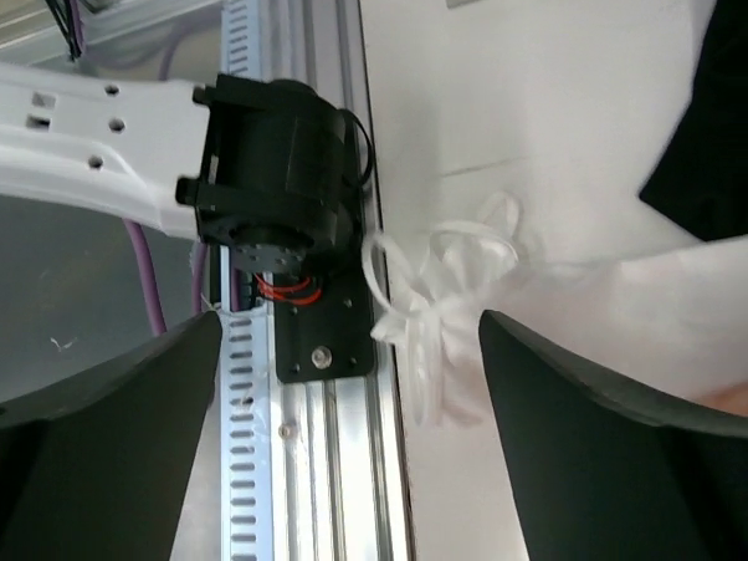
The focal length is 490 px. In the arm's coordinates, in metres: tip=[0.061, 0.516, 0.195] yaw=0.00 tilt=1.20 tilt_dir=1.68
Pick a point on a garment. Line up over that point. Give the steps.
Garment: pixel (696, 187)
Where the gripper would land: (426, 374)
Error right in the picture ~ 0.164 m
Error up in the picture ~ 0.101 m
Picture right, in the arm's axes = (cos(yaw), sin(yaw)) = (cos(0.00), sin(0.00)) = (1.000, 0.000)
Picture up, in the arm's axes = (-sin(yaw), cos(yaw)) = (0.000, 1.000)
Move = error right * picture right + error up * picture up = 0.164 * (1.000, 0.000) + 0.101 * (0.000, 1.000) = (0.164, 0.101) m
Target = tip + move = (0.061, 0.516) + (0.164, 0.101) = (0.225, 0.617) m
Length of the move = sqrt(0.164**2 + 0.101**2) = 0.193 m
Lined up to begin with (within 0.02 m)? 0.193 >= 0.02, so no
